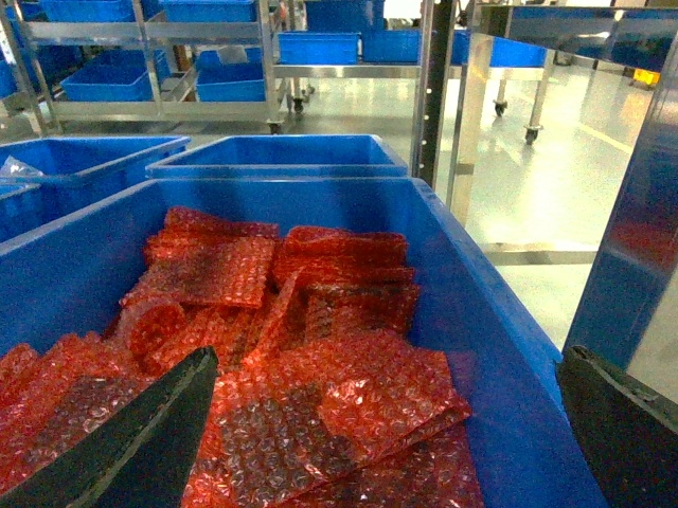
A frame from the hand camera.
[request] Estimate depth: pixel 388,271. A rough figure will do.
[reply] I'd say 46 cm.
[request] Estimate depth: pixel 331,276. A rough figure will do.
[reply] I'd say 45 cm.
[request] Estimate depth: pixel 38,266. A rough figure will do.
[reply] I'd say 33 cm.
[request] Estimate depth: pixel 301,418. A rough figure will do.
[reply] I'd say 25 cm.
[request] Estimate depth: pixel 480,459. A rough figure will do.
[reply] I'd say 23 cm.
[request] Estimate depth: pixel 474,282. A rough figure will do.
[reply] I'd say 26 cm.
